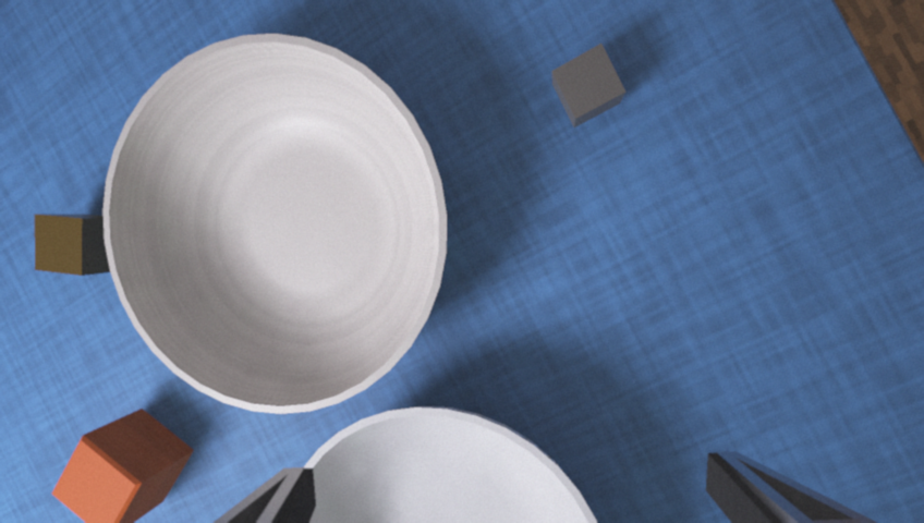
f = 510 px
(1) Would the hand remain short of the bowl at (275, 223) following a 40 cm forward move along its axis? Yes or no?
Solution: no
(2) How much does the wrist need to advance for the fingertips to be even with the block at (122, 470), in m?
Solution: 0.123 m
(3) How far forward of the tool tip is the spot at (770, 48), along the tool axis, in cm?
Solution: 11.4 cm
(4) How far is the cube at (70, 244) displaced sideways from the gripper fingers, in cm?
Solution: left: 18.7 cm
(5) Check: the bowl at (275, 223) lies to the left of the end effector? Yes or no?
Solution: yes
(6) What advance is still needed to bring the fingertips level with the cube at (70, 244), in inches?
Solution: 5.8 in
